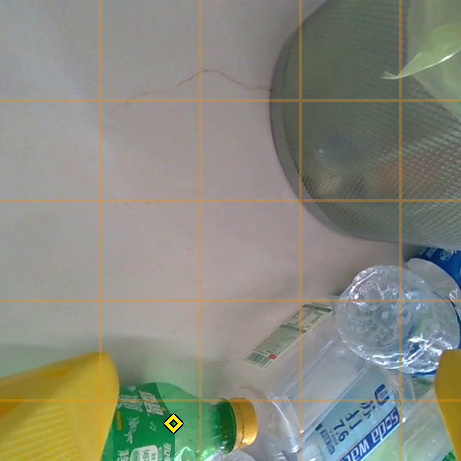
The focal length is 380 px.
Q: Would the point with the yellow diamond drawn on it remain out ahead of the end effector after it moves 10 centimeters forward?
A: No
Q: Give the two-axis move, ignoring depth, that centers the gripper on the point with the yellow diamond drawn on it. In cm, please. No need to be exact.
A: Left by 5 centimeters, down by 11 centimeters
